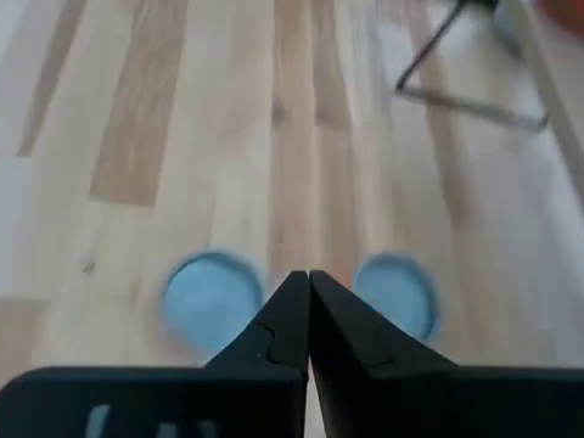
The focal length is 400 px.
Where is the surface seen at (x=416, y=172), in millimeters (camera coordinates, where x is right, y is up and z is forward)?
(122, 46, 396)

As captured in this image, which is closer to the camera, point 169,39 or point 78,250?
point 78,250

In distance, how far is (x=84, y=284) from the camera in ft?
0.820

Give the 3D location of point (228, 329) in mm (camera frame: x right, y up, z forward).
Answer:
(-40, -68, 242)

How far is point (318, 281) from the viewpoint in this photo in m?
0.097

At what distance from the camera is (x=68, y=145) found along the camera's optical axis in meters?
0.290

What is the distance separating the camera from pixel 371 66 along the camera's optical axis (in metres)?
0.449

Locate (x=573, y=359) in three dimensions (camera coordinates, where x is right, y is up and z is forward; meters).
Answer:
(0.244, -0.122, 0.353)

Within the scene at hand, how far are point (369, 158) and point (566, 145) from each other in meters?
0.167

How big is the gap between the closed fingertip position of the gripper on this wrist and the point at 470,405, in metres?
0.075

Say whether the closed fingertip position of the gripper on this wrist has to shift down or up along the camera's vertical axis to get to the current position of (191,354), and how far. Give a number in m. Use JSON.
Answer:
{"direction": "down", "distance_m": 0.068}

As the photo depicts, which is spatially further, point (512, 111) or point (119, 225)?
point (512, 111)

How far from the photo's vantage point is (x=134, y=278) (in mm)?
262

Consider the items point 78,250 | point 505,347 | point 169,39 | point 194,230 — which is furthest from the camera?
point 169,39

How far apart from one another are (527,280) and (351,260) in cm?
18.0

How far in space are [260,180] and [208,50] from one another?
0.151m

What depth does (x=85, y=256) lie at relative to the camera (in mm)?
258

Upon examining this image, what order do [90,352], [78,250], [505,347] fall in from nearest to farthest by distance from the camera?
[90,352] → [78,250] → [505,347]

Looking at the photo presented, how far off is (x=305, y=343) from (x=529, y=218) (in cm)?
42.5

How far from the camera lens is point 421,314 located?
26.2 centimetres

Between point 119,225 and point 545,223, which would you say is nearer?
point 119,225

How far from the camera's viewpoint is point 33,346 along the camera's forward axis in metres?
0.225

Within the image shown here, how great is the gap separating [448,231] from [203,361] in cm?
24.8

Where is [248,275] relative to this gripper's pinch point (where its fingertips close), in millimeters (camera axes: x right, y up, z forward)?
(-33, -17, 149)

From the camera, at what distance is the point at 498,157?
1.467 ft

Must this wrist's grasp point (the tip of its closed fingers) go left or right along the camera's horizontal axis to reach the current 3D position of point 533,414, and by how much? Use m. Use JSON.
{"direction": "right", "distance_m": 0.017}

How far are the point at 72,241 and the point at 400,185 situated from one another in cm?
28.3
